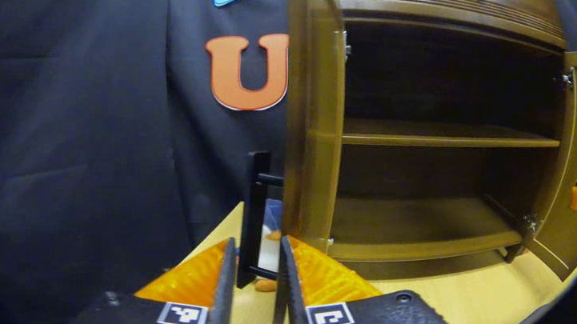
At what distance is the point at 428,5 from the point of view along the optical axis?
0.280m

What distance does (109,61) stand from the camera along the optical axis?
21.48 inches

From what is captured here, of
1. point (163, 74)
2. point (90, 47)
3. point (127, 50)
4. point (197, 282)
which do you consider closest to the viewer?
point (197, 282)

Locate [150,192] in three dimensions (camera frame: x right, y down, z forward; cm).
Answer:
(-47.1, 13.4, 78.8)

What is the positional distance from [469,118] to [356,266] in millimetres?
543

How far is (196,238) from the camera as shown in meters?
1.098

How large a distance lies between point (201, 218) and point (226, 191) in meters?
0.204

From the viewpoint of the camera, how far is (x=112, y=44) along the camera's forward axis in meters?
0.536

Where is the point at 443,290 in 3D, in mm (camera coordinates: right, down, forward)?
(341, 332, 416)

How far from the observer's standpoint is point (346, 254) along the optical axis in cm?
49.2

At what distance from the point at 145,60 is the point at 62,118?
344mm

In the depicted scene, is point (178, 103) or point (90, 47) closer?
point (90, 47)

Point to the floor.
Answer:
(476, 309)

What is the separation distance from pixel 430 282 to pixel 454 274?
8.3cm

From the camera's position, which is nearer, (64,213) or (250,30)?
(64,213)

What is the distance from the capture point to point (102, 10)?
46.0 centimetres

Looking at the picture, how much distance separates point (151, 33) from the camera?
648 mm

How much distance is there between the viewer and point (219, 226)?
2.288ft
